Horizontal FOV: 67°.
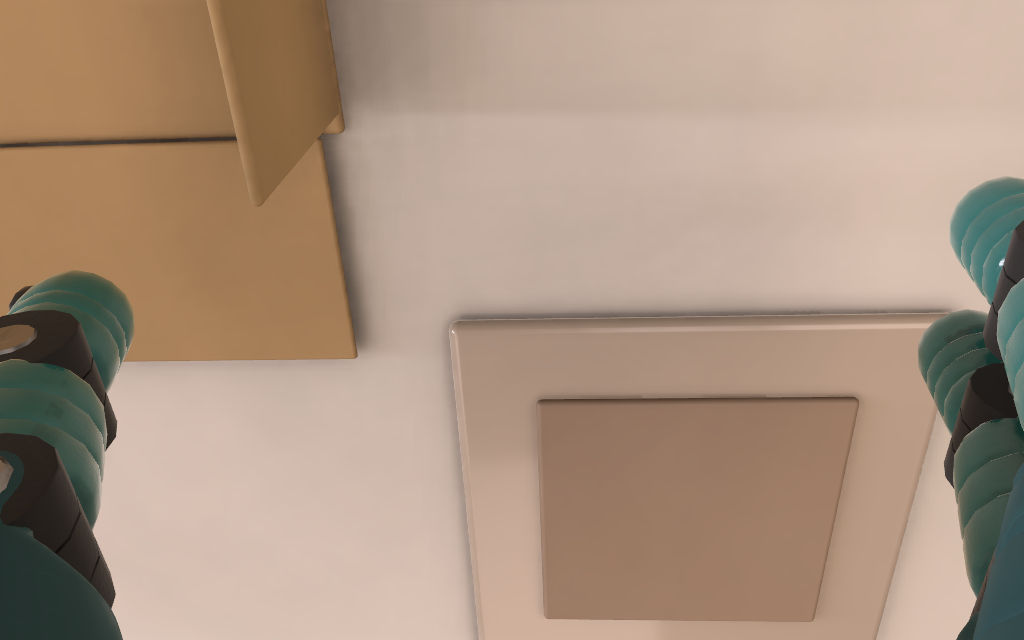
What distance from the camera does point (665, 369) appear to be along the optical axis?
0.203 metres

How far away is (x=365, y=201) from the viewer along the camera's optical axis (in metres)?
0.191

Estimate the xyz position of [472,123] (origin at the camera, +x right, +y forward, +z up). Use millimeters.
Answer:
(-9, 180, 46)

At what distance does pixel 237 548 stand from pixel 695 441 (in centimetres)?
15.1

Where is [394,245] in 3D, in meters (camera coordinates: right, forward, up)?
(-0.030, 0.196, 0.019)

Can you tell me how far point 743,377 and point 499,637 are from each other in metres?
0.124

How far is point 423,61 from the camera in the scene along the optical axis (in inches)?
6.85

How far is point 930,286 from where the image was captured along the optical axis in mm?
194

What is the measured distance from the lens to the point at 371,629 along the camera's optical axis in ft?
0.878

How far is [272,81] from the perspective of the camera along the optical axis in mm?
131

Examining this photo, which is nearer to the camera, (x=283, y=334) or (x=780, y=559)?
(x=283, y=334)

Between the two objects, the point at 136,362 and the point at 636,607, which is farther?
the point at 636,607

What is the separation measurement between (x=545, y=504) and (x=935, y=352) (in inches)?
4.93

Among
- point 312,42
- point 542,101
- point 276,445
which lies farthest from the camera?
point 276,445

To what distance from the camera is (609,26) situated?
0.168 m

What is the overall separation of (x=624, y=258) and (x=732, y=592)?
4.54 inches

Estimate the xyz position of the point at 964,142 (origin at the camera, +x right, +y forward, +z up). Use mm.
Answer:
(103, 177, 40)

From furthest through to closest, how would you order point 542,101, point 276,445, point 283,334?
point 276,445 > point 283,334 > point 542,101

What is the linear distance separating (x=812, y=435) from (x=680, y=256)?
6.2cm

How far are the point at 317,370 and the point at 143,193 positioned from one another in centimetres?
6.4

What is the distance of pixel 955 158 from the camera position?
0.179 metres

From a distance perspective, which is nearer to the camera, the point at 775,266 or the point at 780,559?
the point at 775,266

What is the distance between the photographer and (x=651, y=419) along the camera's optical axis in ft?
0.683
